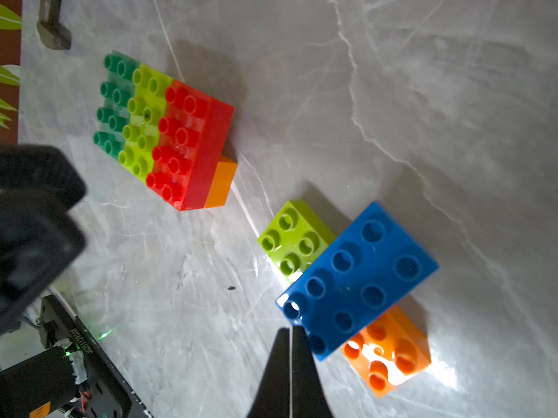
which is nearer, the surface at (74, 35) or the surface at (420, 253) The surface at (420, 253)
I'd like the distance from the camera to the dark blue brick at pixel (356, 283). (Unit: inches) 4 inches
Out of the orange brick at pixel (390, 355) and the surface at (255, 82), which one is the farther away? The surface at (255, 82)
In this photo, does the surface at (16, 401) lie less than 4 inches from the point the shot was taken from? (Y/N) N
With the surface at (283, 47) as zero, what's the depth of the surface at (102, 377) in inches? 5 inches
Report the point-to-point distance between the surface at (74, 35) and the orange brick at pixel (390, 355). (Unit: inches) 15 inches
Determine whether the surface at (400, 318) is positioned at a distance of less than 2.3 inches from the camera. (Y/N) N
